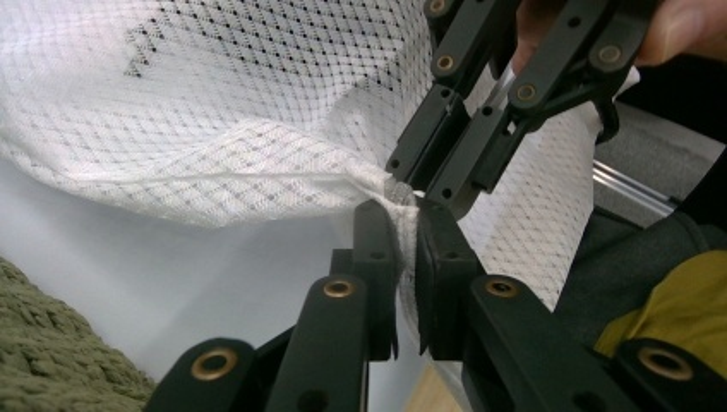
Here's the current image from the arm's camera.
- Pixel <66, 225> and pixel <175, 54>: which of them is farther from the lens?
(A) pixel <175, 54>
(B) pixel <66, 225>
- (A) pixel <175, 54>
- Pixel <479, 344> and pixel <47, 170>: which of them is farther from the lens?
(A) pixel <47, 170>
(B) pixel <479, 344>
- (A) pixel <47, 170>
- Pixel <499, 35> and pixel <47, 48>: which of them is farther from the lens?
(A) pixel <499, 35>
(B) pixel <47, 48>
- (B) pixel <47, 48>
